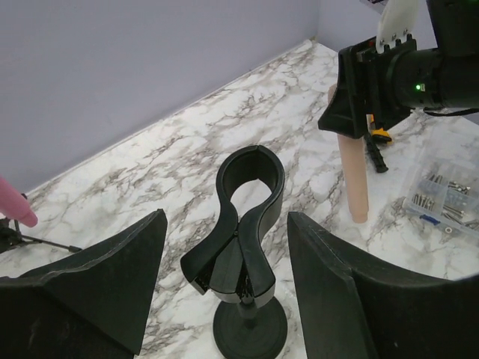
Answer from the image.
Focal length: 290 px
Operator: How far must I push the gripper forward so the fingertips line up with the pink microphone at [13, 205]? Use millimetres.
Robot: approximately 146 mm
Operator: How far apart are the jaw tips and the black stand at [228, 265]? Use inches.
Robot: approximately 1.1 in
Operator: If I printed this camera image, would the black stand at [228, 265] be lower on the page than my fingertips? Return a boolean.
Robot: true
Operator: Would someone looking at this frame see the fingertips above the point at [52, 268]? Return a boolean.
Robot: true
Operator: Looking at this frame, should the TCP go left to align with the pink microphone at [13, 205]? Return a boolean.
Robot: true
